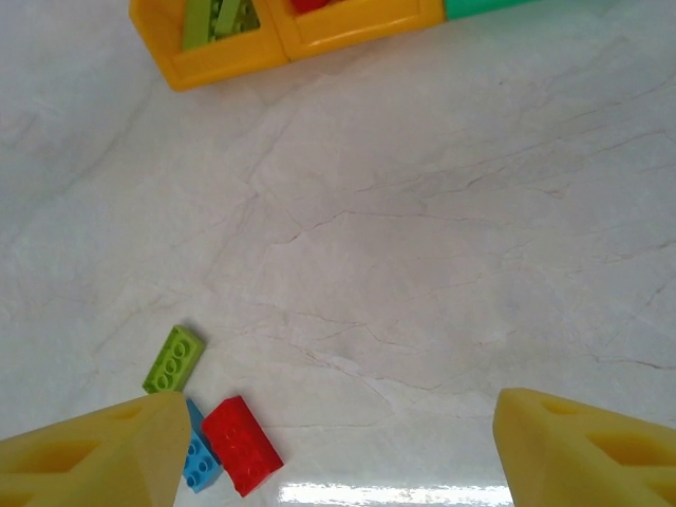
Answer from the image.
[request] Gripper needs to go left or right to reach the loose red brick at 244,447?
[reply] left
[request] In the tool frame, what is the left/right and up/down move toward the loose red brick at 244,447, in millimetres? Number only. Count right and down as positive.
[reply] (-67, 186)
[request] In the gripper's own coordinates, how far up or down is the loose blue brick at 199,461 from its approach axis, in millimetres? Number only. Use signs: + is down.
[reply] 205
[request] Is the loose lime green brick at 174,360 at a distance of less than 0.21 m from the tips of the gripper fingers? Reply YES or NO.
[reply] NO
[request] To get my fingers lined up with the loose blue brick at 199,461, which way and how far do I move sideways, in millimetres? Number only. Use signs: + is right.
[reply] -104
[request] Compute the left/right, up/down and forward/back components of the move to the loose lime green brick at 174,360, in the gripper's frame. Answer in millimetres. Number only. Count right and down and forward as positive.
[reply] (-136, 162, 206)
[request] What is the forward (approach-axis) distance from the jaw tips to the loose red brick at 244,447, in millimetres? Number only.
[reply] 139
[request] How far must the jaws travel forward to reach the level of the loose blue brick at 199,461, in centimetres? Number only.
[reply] 14.2
